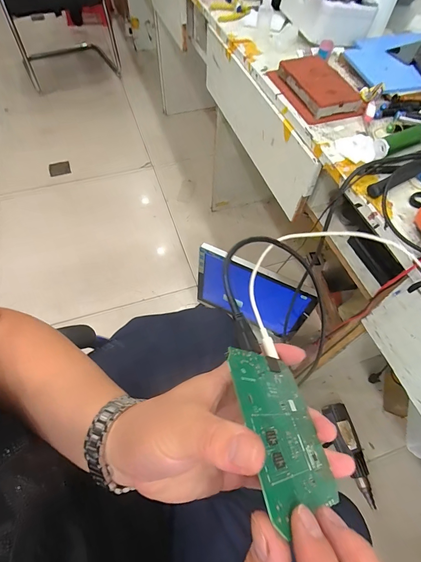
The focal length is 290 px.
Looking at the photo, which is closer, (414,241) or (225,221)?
(414,241)

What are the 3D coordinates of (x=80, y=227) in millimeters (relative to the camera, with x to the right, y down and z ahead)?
(-753, -303, 1694)

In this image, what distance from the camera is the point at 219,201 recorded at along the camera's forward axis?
1.467 metres

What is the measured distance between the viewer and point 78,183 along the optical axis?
1642mm

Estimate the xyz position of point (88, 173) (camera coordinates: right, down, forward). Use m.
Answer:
(-0.684, -0.589, 1.655)

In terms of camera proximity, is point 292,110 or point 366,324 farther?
point 292,110

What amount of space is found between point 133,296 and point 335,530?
117.0 cm

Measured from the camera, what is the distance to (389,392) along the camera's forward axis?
3.488 ft

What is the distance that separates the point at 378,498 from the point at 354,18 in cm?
144.3

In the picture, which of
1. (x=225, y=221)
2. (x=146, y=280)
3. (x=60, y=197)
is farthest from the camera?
(x=60, y=197)

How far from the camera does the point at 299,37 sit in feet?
2.526

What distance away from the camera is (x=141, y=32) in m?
2.272

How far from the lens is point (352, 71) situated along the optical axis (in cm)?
72.2

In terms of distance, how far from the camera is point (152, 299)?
1.257m

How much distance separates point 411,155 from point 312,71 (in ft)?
0.909

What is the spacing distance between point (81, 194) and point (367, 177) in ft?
5.038

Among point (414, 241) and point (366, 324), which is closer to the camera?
point (414, 241)

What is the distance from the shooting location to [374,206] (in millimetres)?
490

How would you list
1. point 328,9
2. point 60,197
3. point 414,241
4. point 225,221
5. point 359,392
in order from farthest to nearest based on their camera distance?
point 60,197, point 225,221, point 359,392, point 328,9, point 414,241

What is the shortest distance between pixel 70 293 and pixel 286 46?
1.145m

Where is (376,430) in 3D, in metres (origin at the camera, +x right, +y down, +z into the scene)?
(0.576, 0.526, 1.014)

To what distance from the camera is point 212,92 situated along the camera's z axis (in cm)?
94.7

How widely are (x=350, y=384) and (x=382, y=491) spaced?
0.373 meters
